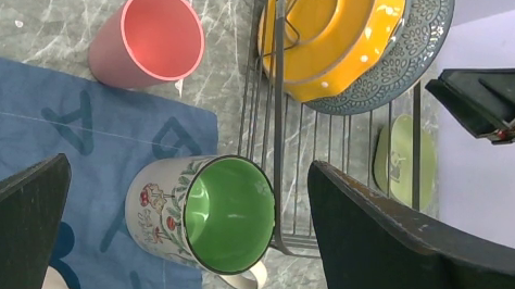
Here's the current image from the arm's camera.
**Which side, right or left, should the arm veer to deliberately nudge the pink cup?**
left

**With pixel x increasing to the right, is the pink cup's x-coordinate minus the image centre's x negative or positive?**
negative

